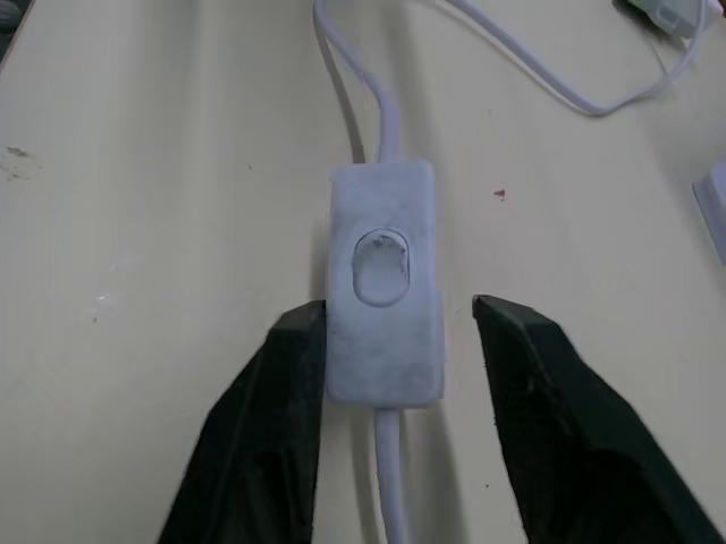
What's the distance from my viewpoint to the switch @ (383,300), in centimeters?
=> approx. 9.4 cm
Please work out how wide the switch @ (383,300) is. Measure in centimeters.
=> approx. 1.2 cm
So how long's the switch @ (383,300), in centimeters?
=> approx. 1.7 cm
